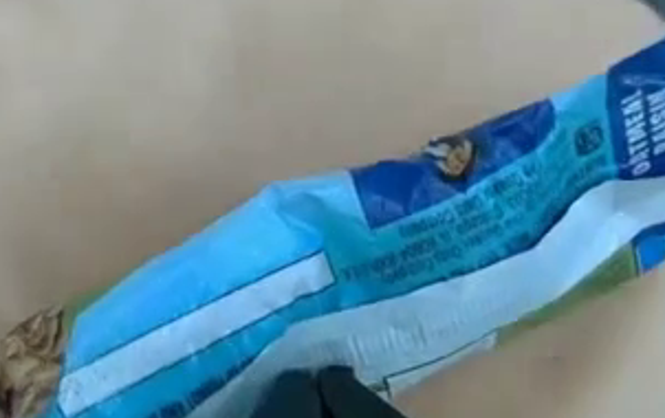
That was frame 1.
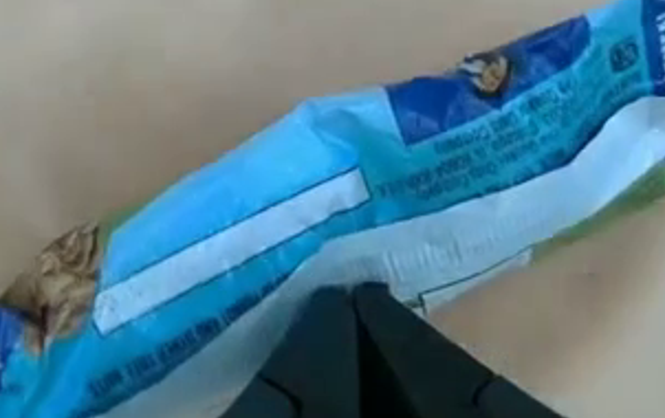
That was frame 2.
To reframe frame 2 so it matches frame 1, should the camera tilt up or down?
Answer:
Up
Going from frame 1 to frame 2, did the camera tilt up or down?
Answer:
Down
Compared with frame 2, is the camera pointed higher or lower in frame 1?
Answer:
Higher
